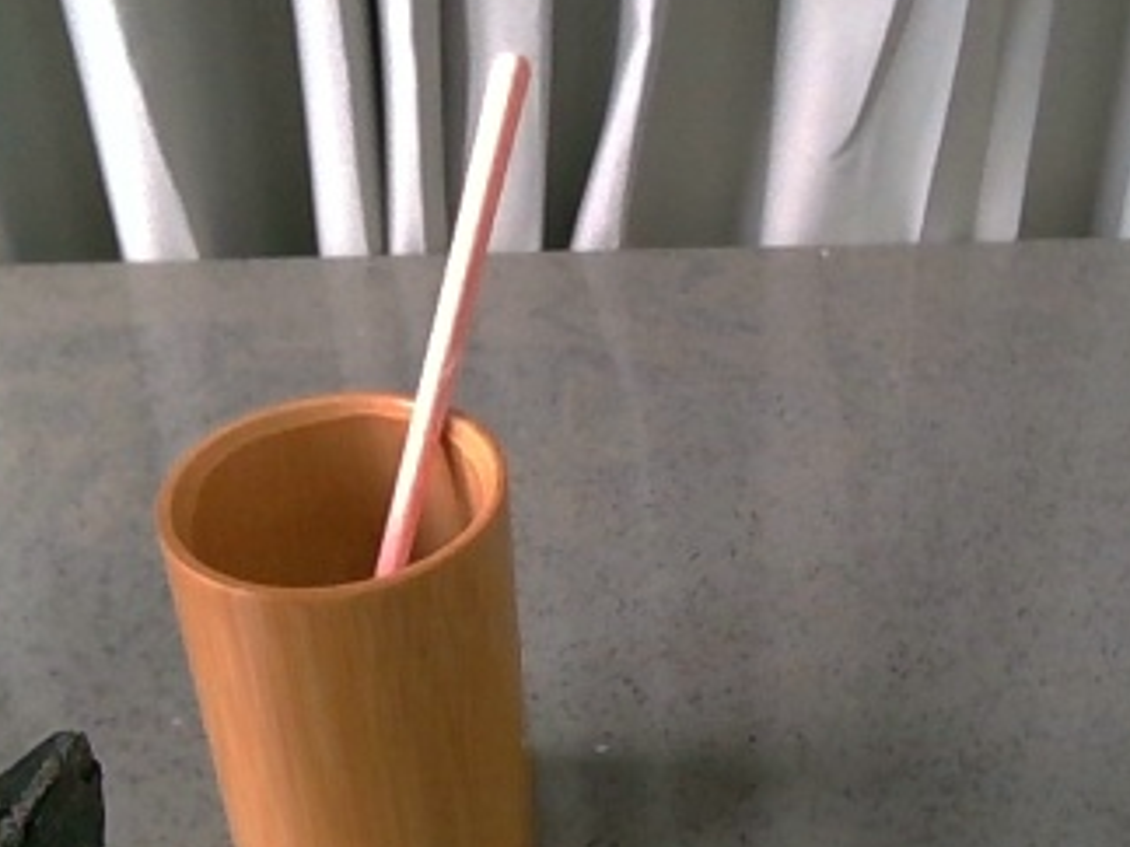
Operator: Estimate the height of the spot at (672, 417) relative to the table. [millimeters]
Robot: 0 millimeters
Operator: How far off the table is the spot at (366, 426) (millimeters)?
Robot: 123 millimeters
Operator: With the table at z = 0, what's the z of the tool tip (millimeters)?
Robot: 236 millimeters
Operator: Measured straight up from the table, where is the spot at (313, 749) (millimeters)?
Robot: 85 millimeters
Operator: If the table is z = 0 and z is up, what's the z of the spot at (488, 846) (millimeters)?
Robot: 35 millimeters
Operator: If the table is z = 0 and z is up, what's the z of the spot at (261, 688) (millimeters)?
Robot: 102 millimeters
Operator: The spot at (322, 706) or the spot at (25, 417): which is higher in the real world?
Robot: The spot at (322, 706)
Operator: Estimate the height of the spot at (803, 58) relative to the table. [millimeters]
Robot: 98 millimeters
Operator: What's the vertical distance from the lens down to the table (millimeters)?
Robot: 312 millimeters
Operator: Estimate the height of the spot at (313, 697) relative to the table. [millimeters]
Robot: 101 millimeters
